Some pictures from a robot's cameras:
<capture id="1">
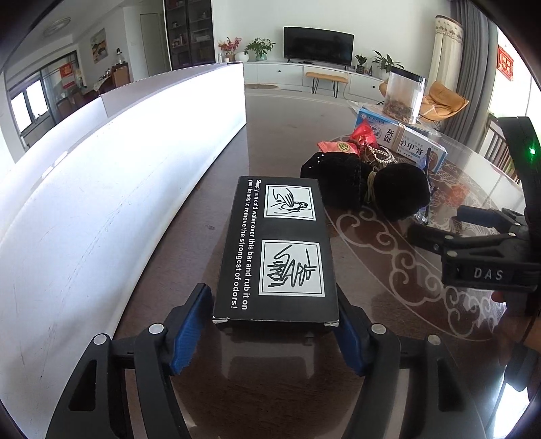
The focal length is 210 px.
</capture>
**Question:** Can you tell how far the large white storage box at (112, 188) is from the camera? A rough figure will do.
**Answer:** roughly 93 mm

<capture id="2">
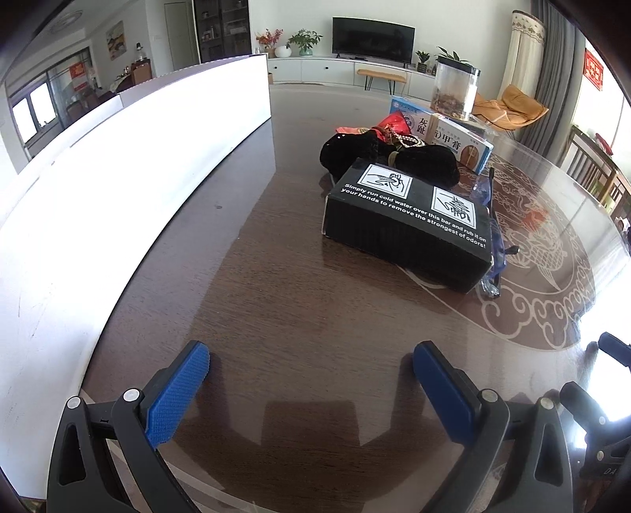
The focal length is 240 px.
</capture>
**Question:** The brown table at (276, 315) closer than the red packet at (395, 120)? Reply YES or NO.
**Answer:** YES

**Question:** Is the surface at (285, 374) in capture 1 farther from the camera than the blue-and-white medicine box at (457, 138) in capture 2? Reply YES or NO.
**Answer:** NO

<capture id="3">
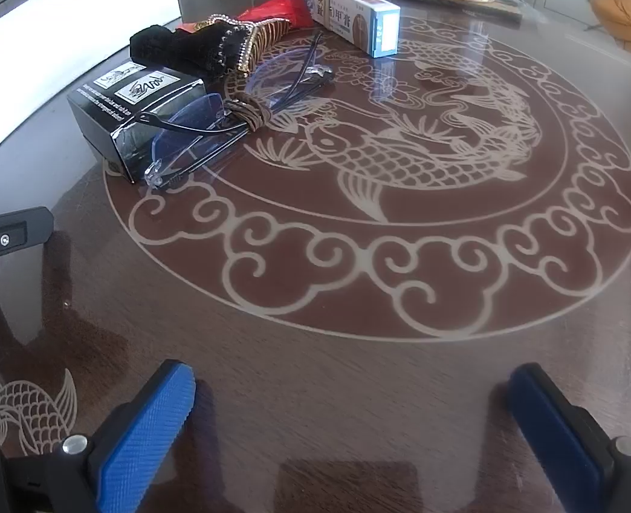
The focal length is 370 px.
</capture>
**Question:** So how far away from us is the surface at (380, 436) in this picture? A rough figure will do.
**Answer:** roughly 103 mm

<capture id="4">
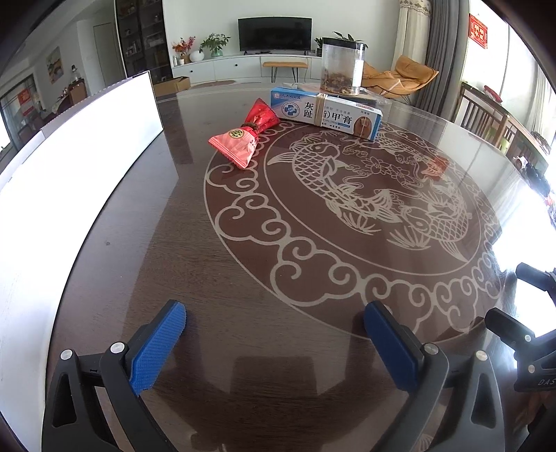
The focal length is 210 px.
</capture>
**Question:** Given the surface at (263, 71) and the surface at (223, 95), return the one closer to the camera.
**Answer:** the surface at (223, 95)

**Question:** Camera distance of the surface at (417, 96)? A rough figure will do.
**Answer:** roughly 1670 mm

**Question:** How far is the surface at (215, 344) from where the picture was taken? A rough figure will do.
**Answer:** roughly 106 mm

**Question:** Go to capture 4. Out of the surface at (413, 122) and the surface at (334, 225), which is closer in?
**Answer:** the surface at (334, 225)

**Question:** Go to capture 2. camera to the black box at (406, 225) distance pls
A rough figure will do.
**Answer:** roughly 119 mm

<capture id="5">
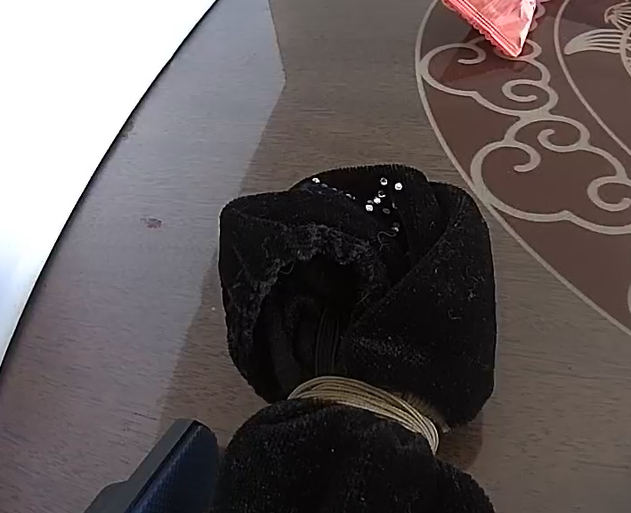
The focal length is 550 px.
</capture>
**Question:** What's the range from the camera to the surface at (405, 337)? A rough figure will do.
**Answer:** roughly 95 mm

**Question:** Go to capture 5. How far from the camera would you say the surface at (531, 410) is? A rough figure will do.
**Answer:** roughly 114 mm

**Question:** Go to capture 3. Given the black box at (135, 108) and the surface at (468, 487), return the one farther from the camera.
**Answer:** the black box at (135, 108)

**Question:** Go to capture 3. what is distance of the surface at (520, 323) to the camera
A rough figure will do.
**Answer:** roughly 119 mm

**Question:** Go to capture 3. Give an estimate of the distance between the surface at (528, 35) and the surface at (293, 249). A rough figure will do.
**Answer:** roughly 359 mm

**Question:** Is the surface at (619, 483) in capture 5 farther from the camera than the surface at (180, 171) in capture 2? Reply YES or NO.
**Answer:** NO

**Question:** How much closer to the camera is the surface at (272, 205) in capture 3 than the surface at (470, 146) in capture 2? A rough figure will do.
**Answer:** 44 mm

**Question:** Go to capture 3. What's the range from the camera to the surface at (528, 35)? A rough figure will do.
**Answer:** roughly 295 mm

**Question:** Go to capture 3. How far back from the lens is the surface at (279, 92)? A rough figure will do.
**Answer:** roughly 221 mm

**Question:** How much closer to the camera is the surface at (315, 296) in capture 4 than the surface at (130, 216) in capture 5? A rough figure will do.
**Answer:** 55 mm

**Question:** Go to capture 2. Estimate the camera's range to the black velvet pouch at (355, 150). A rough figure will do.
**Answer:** roughly 164 mm

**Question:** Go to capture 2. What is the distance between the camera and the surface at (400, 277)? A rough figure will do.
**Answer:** roughly 141 mm

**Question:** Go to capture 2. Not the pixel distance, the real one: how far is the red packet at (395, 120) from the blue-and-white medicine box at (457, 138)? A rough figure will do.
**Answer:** roughly 79 mm

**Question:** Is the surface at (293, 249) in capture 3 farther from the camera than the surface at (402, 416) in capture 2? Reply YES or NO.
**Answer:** YES

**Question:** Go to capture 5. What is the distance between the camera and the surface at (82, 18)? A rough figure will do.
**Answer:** roughly 171 mm

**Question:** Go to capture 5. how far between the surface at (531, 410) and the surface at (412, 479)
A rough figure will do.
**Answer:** roughly 51 mm

